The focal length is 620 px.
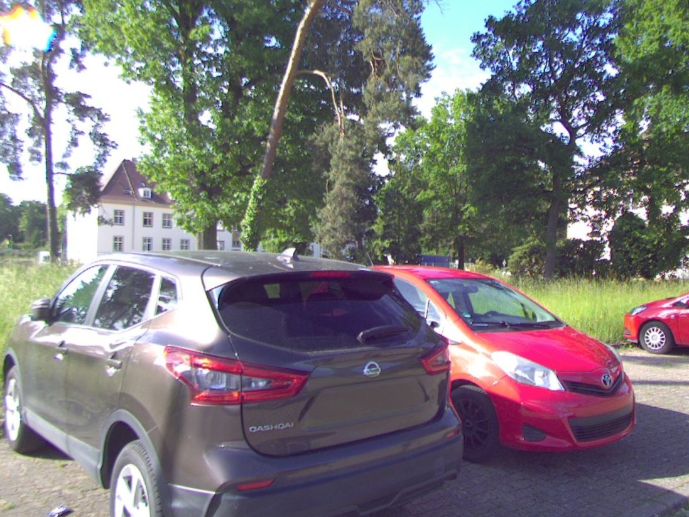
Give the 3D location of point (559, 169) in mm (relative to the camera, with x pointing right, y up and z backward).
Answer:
(10440, 4107, -29618)

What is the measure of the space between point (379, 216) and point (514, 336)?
175ft

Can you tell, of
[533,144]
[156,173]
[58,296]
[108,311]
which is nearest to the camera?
[108,311]

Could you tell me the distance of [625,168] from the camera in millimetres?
32296

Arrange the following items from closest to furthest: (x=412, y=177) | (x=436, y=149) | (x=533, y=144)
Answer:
(x=533, y=144)
(x=436, y=149)
(x=412, y=177)

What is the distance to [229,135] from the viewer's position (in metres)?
29.9

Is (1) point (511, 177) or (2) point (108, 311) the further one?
(1) point (511, 177)

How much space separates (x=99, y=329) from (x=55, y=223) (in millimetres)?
41270

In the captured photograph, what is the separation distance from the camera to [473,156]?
3215 cm

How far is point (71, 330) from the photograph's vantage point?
157 inches

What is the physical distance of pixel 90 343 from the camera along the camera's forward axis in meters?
3.63

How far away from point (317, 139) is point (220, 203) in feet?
21.4

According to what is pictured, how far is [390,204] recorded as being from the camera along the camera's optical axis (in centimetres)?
5687

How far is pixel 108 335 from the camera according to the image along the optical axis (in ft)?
12.0

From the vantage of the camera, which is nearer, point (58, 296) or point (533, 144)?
point (58, 296)

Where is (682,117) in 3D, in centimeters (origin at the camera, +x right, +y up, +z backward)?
(2210, 884, -3965)

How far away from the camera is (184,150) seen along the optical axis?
2927 cm

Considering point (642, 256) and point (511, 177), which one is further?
point (642, 256)

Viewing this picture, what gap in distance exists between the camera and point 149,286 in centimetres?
349

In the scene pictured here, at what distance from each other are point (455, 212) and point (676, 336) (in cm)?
4640

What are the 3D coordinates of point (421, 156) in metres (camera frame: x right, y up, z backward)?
(7.46, 9.50, -59.89)

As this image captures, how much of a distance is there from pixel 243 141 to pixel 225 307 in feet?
105

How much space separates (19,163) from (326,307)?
146 ft
